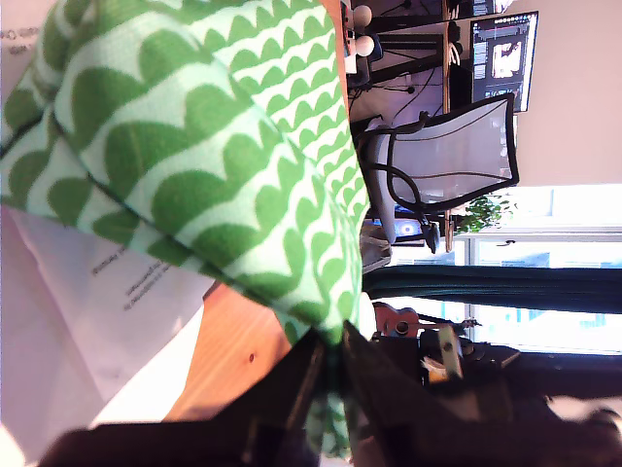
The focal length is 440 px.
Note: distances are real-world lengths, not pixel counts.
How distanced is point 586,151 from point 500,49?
0.925m

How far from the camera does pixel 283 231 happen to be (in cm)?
11.3

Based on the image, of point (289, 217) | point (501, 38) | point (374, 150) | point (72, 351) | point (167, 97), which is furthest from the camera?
point (501, 38)

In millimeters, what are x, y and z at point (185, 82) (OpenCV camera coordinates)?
(-29, -35, 98)

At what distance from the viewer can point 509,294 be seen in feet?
9.724

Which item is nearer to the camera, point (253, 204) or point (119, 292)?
point (253, 204)

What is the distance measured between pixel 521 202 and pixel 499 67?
45.64 inches

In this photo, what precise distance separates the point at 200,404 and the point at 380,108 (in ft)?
10.605

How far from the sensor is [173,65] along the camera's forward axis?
9.7 centimetres

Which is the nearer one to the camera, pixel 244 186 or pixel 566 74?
pixel 244 186

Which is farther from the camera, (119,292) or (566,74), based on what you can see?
(566,74)

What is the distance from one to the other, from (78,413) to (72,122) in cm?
11.3

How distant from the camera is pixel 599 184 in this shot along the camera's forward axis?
305.8 cm

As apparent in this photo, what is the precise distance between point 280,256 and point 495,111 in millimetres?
2077

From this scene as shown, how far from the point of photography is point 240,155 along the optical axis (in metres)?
0.104

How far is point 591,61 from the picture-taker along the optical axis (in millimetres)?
2766

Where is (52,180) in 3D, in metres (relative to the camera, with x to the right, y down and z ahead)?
(-0.065, -0.014, 0.109)

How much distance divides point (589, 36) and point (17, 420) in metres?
3.389

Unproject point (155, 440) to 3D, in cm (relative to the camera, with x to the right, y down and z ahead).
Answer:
(-2.0, 2.5, 5.6)

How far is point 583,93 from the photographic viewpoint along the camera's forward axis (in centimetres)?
285.3

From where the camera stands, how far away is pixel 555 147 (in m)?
3.036

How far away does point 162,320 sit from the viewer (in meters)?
0.204

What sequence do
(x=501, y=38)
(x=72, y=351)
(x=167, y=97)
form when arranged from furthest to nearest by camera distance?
(x=501, y=38), (x=72, y=351), (x=167, y=97)
